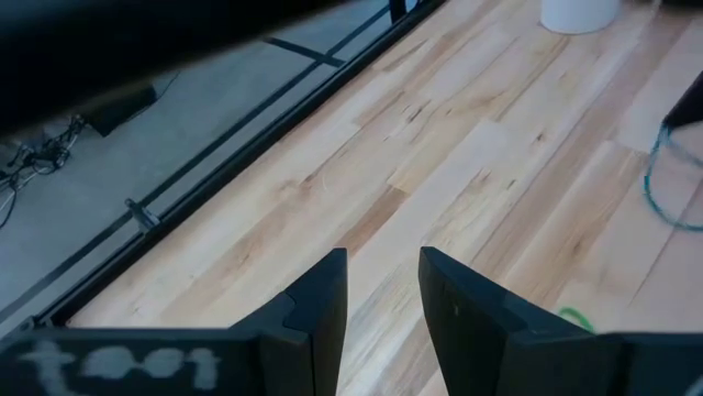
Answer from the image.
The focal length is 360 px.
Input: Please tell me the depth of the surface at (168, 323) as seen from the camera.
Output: 38.1 cm
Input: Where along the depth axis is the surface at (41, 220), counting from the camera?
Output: 205.2 cm
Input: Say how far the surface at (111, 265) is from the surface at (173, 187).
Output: 167.2 cm
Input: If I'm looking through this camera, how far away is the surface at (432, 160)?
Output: 43.2 cm
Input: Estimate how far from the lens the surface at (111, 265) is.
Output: 43.3 cm
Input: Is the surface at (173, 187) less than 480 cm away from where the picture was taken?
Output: yes
